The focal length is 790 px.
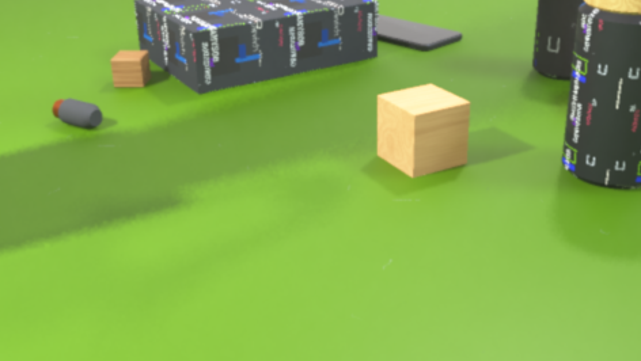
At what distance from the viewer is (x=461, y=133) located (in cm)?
59.7

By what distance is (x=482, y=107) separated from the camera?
0.719m

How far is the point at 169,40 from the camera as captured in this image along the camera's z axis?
2.641ft

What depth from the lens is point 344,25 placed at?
0.828 metres

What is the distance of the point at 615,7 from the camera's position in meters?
0.514

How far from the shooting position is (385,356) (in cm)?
40.4

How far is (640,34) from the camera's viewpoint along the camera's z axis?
51.1 centimetres

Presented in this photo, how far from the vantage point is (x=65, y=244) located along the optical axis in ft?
1.682

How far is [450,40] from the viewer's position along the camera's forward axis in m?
0.901
